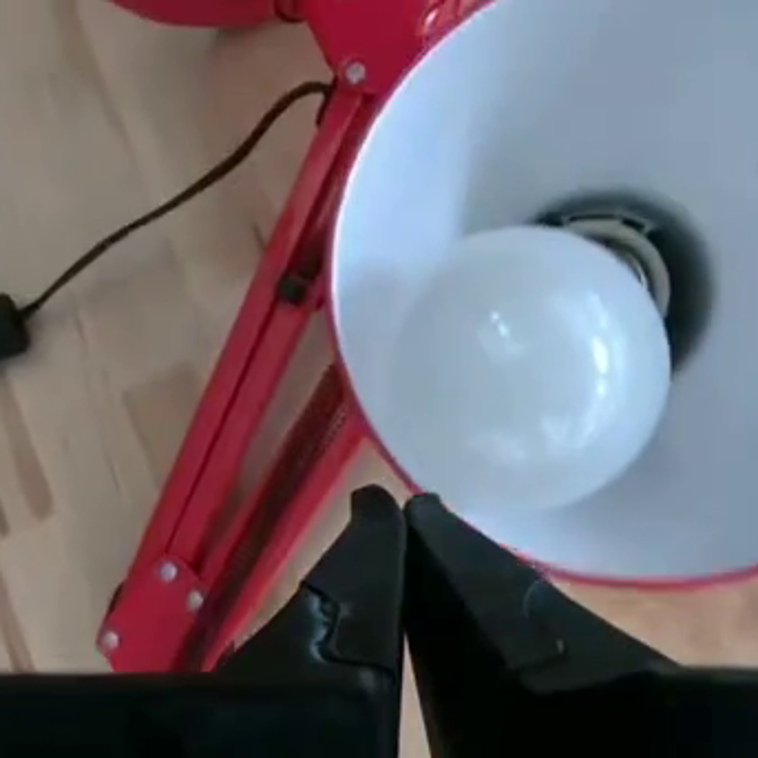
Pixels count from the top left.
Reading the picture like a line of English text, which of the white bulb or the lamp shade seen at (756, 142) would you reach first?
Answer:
The white bulb.
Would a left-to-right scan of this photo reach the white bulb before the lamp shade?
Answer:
Yes.
